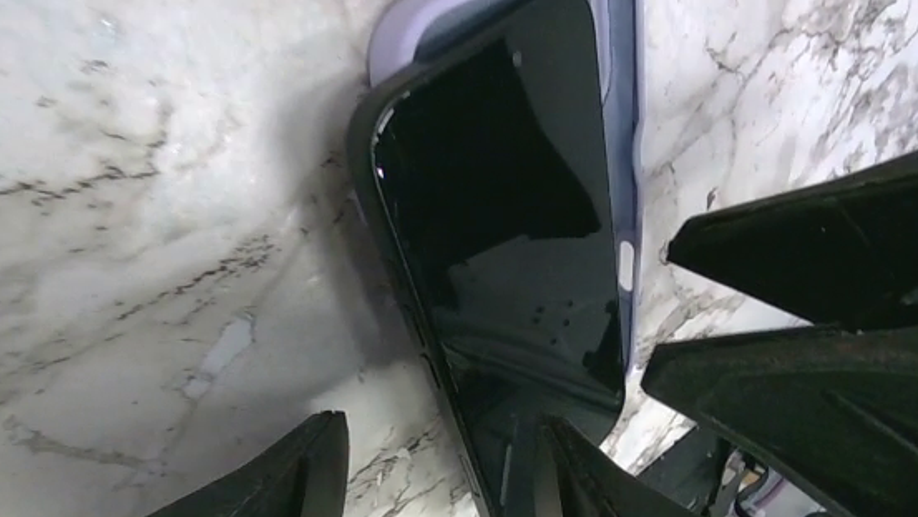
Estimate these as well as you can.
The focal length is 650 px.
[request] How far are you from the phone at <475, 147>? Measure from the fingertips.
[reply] 6.2 cm
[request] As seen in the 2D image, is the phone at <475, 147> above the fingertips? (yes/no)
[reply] Yes
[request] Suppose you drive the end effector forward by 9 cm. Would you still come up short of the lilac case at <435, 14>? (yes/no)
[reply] No
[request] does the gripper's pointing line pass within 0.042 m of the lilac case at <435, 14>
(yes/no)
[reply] No
